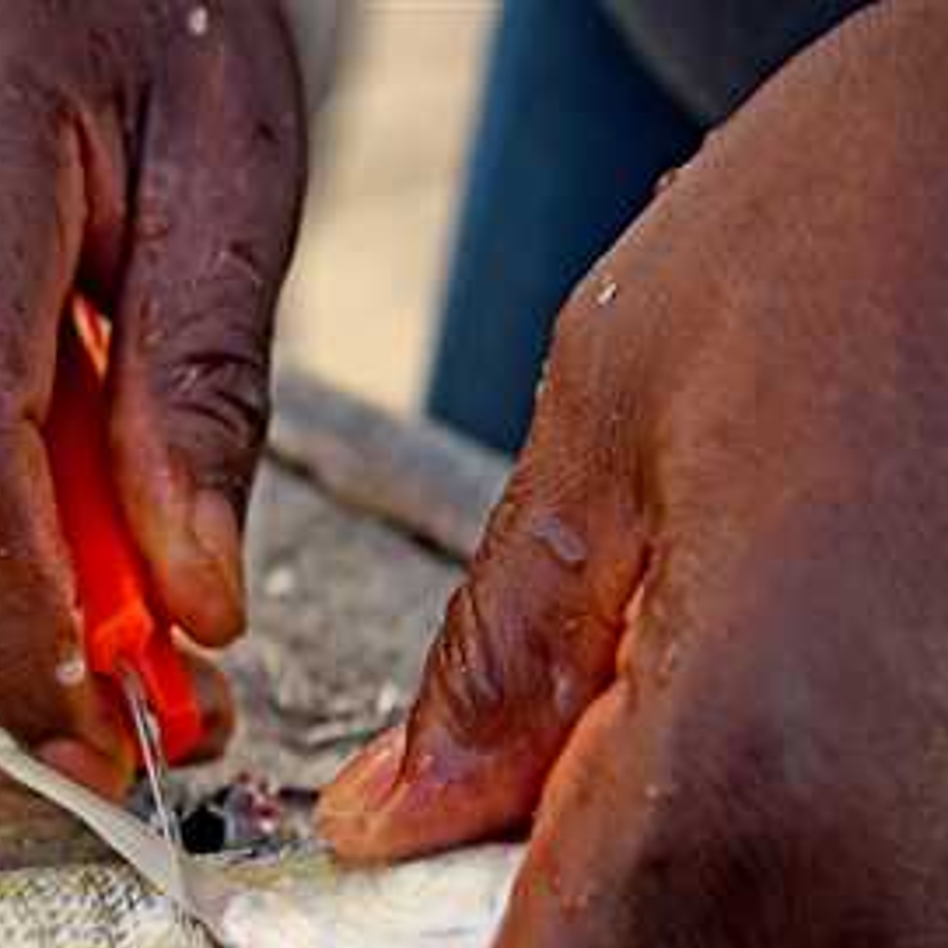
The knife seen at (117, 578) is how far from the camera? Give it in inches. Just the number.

22.5

